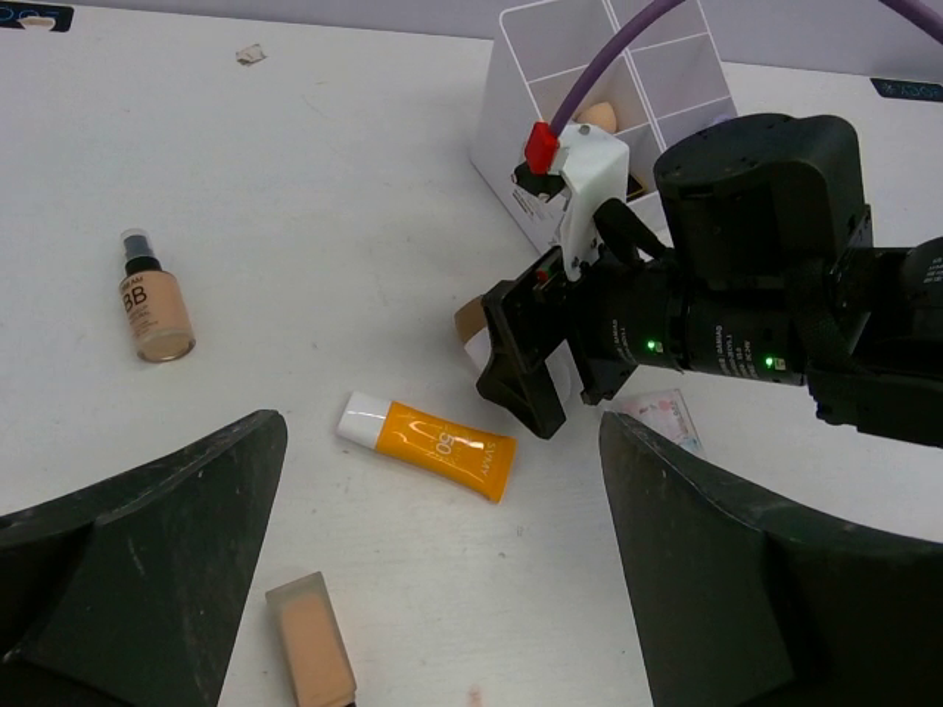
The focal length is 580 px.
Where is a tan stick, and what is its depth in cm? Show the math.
Pixel: (310, 641)
Opposite edges: (285, 655), (341, 637)
Size in the image = √((341 - 285)² + (655 - 637)²) = 59 px
Physical size ≈ 3.0 cm
Depth = focal length · physical size / size in the image = 580 · 3.0 / 59 = 29.5 cm
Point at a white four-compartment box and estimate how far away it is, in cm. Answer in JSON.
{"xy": [671, 68], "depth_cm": 48.7}
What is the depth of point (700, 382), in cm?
45.8
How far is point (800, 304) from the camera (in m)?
0.227
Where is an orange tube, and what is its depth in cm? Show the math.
Pixel: (430, 448)
Opposite edges: (346, 403), (508, 472)
Size in the image = √((508 - 346)² + (472 - 403)²) = 176 px
Physical size ≈ 11.7 cm
Depth = focal length · physical size / size in the image = 580 · 11.7 / 176 = 38.6 cm
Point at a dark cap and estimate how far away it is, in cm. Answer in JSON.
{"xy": [142, 265], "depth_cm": 38.4}
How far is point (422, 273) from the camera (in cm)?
45.8
